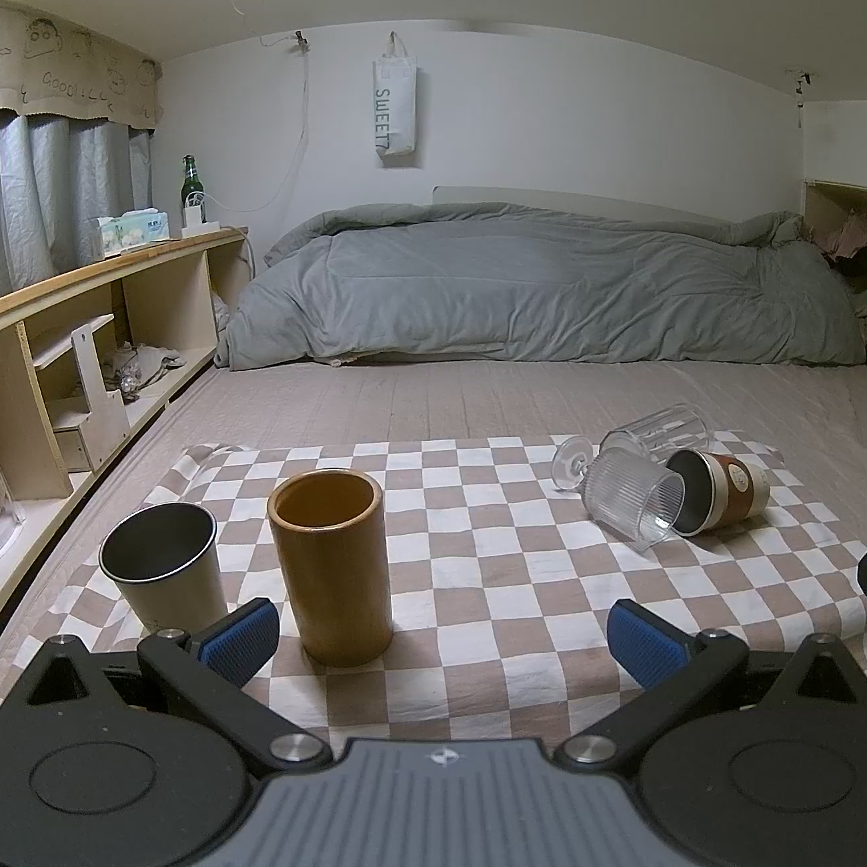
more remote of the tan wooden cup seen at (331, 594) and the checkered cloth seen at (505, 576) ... The checkered cloth.
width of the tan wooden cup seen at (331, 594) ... 7 centimeters.
